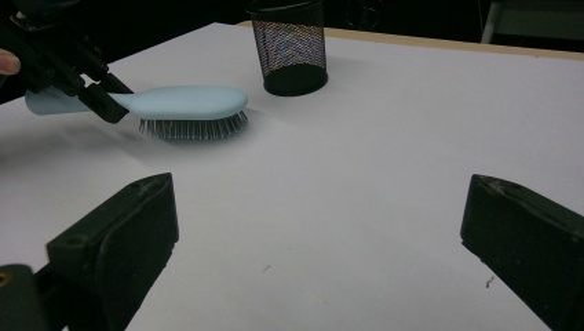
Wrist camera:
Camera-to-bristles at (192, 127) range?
about 31.2 cm

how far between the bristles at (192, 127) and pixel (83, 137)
about 14.5 cm

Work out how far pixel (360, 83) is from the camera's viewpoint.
about 36.0 cm

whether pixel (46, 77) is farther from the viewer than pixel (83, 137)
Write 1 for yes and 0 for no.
0

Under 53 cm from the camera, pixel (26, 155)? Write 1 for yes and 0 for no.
1

